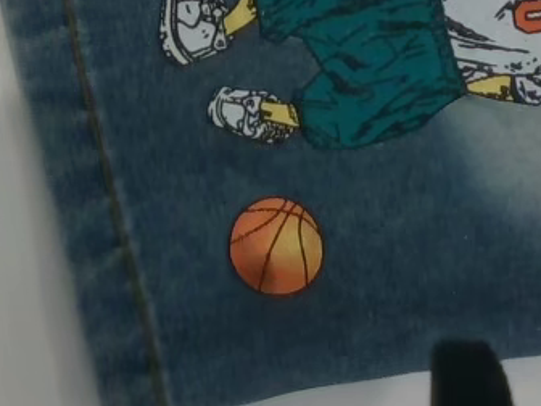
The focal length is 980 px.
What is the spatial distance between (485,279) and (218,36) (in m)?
0.097

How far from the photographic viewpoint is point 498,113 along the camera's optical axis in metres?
0.271

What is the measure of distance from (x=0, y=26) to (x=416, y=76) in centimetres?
10.8

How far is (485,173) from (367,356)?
6.0 centimetres

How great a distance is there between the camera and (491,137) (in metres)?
0.270

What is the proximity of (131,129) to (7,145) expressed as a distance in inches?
1.18

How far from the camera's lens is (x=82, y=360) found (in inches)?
9.69

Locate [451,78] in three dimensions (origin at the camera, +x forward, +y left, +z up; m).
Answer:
(0.268, -0.050, 0.034)

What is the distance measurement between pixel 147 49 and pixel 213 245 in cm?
5.2

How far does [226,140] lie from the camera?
0.827 ft

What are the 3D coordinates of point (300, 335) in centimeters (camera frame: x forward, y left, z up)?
(25.5, -0.8, -3.4)

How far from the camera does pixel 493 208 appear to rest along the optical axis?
10.60 inches

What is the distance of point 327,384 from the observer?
0.257 metres

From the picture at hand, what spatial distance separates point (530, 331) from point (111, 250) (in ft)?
0.381

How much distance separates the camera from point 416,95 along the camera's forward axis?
10.42 inches

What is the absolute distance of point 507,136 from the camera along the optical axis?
10.67 inches

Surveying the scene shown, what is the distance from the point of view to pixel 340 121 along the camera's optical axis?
0.260m

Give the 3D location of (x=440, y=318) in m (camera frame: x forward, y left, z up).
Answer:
(0.264, -0.046, -0.031)
